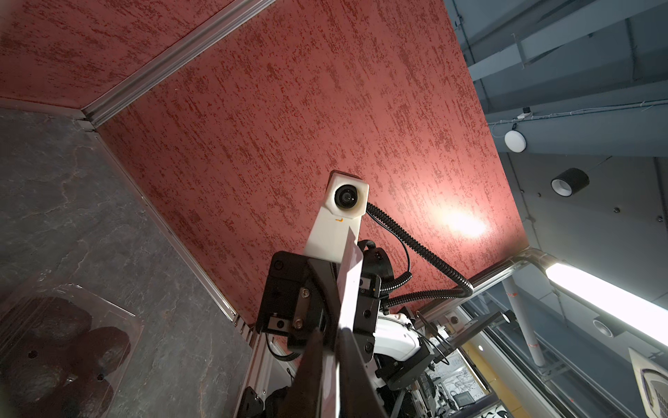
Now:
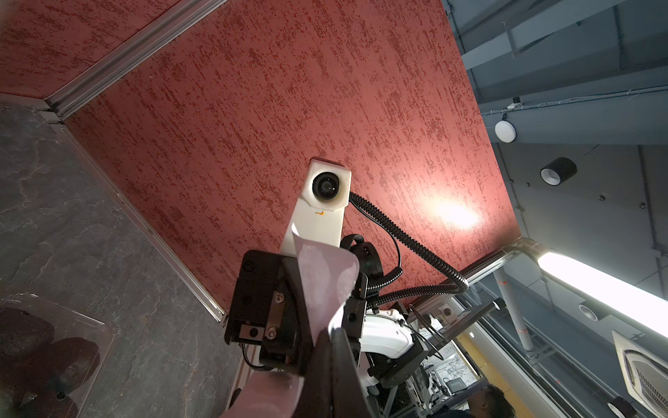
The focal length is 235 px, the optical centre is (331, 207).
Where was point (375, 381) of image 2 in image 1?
[382, 383]
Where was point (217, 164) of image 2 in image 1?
[234, 171]
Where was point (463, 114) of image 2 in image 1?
[471, 126]
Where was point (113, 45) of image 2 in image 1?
[144, 60]
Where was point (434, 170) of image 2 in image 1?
[442, 179]
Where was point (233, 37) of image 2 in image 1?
[253, 53]
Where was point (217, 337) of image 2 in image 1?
[229, 336]
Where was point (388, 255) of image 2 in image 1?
[396, 262]
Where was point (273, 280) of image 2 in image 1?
[300, 278]
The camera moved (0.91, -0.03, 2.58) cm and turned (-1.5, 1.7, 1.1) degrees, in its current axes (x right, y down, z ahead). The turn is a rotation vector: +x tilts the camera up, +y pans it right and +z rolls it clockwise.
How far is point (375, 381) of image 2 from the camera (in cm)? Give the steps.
In image 1: (382, 383)
Lens distortion: small, but non-square pixels can throw off triangulation
Depth ≈ 40.4 cm
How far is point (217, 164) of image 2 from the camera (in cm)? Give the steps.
In image 1: (234, 171)
Lens distortion: small
With the camera's turn undone = (234, 171) rotated by (1.5, -1.7, -1.1) degrees = (225, 166)
Disparity in x = 225 - 217 = 8 px, too small to triangulate
Depth ≈ 64.6 cm
